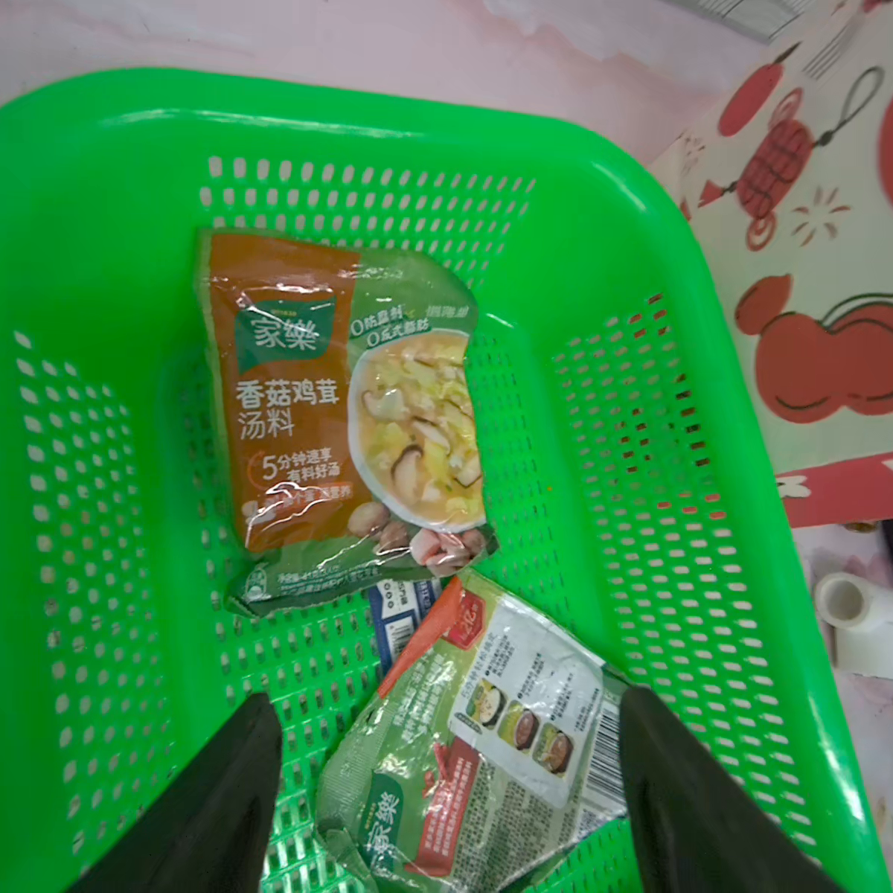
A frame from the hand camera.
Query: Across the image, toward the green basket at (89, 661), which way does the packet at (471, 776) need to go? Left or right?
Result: Left.
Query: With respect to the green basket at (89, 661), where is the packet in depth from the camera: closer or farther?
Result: Farther.
